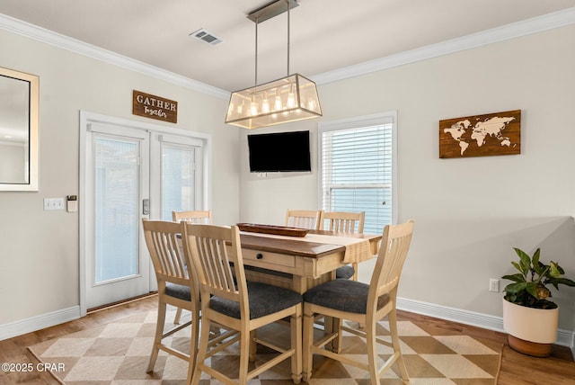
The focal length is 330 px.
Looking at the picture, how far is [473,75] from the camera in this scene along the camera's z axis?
10.00 ft

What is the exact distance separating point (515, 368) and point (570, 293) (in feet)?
2.75

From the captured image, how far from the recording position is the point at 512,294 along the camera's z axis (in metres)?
2.60

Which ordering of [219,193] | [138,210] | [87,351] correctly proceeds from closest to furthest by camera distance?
1. [87,351]
2. [138,210]
3. [219,193]

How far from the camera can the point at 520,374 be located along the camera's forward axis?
2229 mm

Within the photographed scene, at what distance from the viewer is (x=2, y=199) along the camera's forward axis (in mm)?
2715

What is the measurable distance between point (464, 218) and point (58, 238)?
3.75 meters

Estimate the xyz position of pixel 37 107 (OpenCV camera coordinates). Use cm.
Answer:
(-217, -74, 288)

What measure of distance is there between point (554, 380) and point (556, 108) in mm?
2020

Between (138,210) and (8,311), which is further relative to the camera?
(138,210)

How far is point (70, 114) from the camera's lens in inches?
123

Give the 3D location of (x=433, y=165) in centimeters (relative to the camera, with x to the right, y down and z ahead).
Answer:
(144, -26, 327)

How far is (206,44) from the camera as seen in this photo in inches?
125

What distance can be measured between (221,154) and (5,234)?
98.5 inches

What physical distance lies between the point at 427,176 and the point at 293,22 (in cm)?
192

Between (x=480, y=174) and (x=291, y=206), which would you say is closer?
(x=480, y=174)

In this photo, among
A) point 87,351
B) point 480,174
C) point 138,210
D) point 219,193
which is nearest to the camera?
point 87,351

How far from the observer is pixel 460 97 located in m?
3.11

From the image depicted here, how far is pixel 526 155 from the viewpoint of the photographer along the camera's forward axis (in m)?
2.80

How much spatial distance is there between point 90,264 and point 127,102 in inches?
68.2

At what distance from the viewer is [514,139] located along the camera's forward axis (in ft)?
9.28

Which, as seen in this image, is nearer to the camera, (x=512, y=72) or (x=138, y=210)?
(x=512, y=72)

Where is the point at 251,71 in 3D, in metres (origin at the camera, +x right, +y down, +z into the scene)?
(-0.43, -1.42, 3.91)
